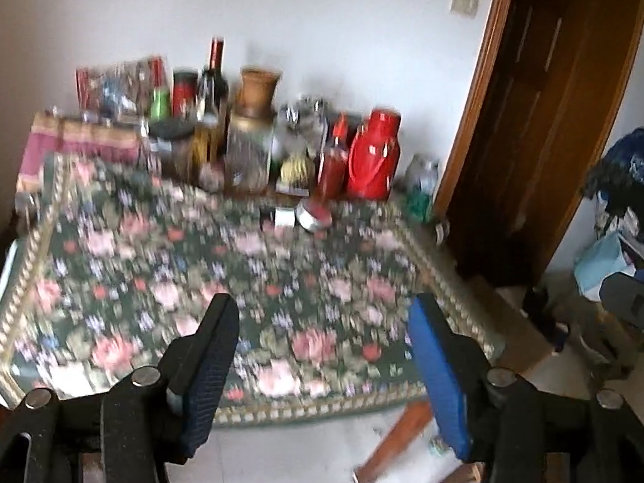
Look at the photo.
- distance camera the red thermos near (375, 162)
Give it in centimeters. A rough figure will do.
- Approx. 78 centimeters
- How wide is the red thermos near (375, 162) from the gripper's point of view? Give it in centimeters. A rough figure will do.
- Approx. 11 centimeters
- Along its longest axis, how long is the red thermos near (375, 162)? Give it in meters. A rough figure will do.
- Approx. 0.19 meters
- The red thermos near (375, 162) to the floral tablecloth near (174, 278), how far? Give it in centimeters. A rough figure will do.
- Approx. 45 centimeters
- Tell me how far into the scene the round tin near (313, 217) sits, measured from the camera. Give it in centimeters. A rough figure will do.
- Approx. 69 centimeters
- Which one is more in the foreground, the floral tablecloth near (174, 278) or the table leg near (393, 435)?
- The floral tablecloth
